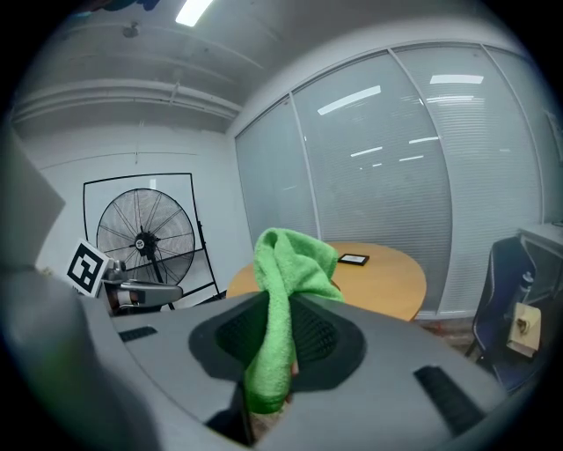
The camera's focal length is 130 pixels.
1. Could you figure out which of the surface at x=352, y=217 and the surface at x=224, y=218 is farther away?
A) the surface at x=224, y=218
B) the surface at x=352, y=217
A) the surface at x=224, y=218
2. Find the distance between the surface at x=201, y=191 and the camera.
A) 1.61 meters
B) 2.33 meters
A) 1.61 meters
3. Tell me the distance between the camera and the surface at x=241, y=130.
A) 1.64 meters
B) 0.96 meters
A) 1.64 meters
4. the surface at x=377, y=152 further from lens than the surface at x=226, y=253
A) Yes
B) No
B) No
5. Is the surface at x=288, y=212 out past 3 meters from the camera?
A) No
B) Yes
A) No
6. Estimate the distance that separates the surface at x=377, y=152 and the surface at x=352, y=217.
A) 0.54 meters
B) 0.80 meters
A) 0.54 meters
